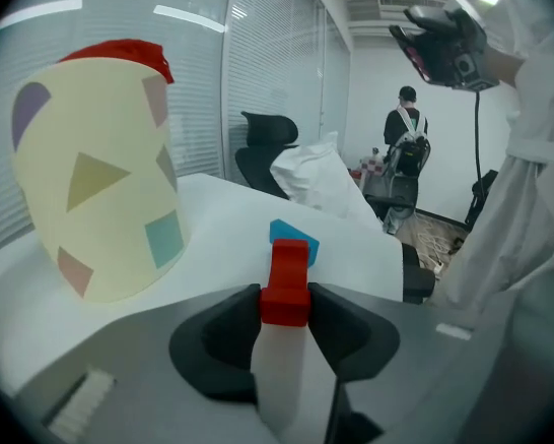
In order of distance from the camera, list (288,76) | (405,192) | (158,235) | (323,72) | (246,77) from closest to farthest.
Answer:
(158,235) < (246,77) < (288,76) < (323,72) < (405,192)

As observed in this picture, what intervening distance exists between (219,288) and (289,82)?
1165 millimetres

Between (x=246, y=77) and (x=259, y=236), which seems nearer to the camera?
(x=259, y=236)

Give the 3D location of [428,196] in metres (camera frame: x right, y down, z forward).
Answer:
(2.500, -0.381, 1.847)

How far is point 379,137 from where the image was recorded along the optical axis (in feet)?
6.092

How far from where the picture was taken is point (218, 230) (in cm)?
21.5

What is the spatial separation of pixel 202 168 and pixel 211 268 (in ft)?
1.812

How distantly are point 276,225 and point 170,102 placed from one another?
1.895ft

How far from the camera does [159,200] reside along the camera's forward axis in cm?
12.6

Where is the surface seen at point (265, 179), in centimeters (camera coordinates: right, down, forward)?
(-4.5, -16.0, 56.1)

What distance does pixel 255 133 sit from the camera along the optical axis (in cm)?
56.6

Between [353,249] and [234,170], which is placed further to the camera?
[234,170]

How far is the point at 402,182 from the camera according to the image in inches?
48.30

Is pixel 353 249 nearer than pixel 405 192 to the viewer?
Yes

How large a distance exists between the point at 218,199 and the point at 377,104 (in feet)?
9.063

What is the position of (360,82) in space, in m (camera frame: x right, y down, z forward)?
(1.284, -2.161, 1.643)

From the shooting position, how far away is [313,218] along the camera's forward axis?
0.251 m

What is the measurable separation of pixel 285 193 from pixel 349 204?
31.3 centimetres

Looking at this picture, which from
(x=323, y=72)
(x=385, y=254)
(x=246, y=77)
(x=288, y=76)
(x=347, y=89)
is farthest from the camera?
(x=347, y=89)

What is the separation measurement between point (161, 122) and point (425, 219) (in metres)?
3.014

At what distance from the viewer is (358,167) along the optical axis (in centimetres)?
216.8

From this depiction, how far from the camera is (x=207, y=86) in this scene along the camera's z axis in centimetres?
44.3

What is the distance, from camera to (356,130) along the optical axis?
1983mm
